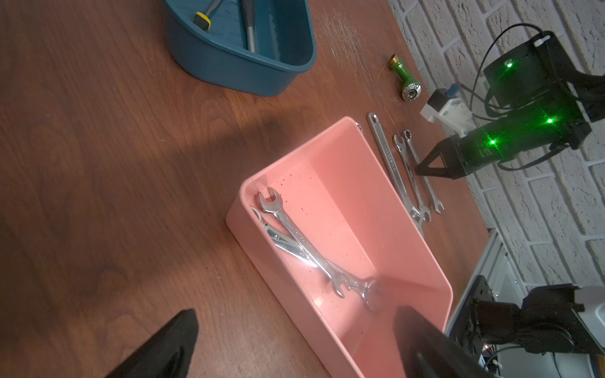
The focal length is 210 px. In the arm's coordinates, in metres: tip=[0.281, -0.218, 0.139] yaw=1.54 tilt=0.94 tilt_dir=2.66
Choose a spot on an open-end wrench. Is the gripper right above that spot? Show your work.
Open-end wrench: pixel (272, 208)
Where the gripper would land: (228, 290)
Gap right in the picture ~ 0.036 m
Gap up in the picture ~ 0.078 m
Picture right, in the arm's axes = (cos(yaw), sin(yaw)) = (cos(1.54), sin(1.54)) = (0.031, 1.000)
Picture up, in the arm's axes = (-sin(yaw), cos(yaw)) = (-1.000, 0.031)
Move = gap right * picture right + gap up * picture up = 0.036 * (0.031, 1.000) + 0.078 * (-1.000, 0.031) = (-0.077, 0.038) m
Goal = tip + move = (0.281, -0.218) + (-0.077, 0.038) = (0.204, -0.180) m
Length of the move = sqrt((-0.077)**2 + 0.038**2) = 0.086 m
Lined up (within 0.02 m)? 0.086 >= 0.02, so no
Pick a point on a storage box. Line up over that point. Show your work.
Storage box: pixel (331, 181)
Where the gripper would land: (228, 290)
Gap right in the picture ~ 0.116 m
Gap up in the picture ~ 0.122 m
Picture right, in the arm's axes = (cos(yaw), sin(yaw)) = (cos(1.54), sin(1.54)) = (0.031, 1.000)
Picture up, in the arm's axes = (-sin(yaw), cos(yaw)) = (-1.000, 0.031)
Move = gap right * picture right + gap up * picture up = 0.116 * (0.031, 1.000) + 0.122 * (-1.000, 0.031) = (-0.118, 0.120) m
Goal = tip + move = (0.281, -0.218) + (-0.118, 0.120) = (0.163, -0.098) m
Length of the move = sqrt((-0.118)**2 + 0.120**2) = 0.168 m
Lined up before moving (within 0.02 m)? 0.168 >= 0.02, so no
